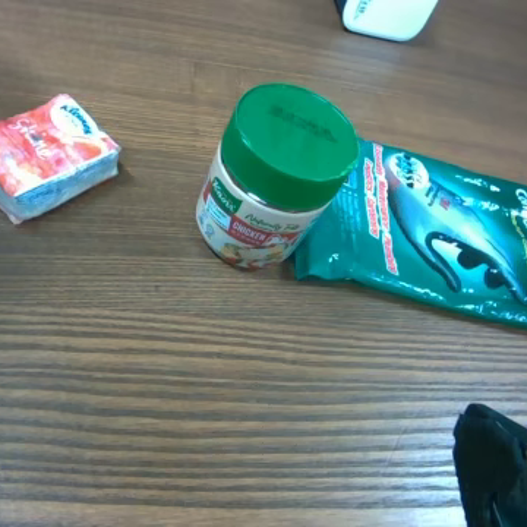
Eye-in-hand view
Q1. How big is the sideways gap from the hand to the ribbed green cap, and which way in cm?
A1. 3.6 cm to the right.

Q2. Quick check: fingertips to the jar, along the approach axis, how far in cm?
A2. Roughly 14.3 cm ahead of the tips.

Q3. Along the gripper's pointing direction, how far is the fingertip plane from the ribbed green cap in cm?
A3. 15.8 cm from the fingertips.

Q4. Determine the left-right offset of the jar from the fingertips. (Unit: cm)
A4. Just about 3.1 cm to the right.

